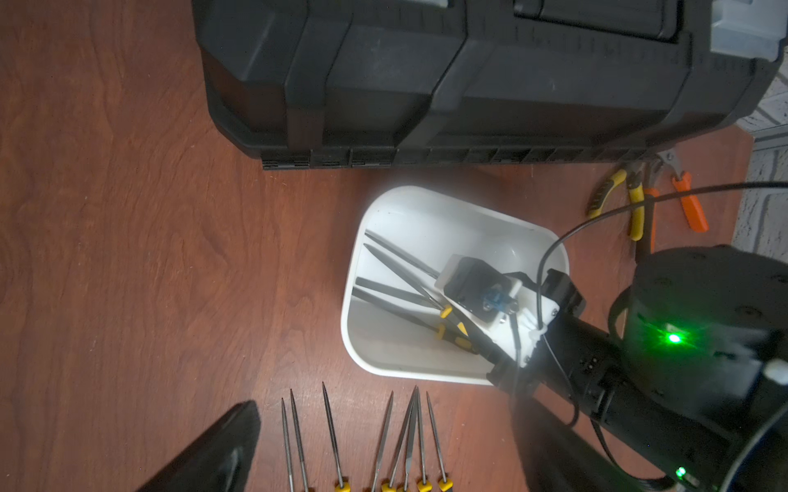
The separation between the fingertips and the white storage box seen at (436, 226) measures 9.8 inches.
The gap from the gripper tips to the black toolbox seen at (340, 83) is around 5.0 inches.
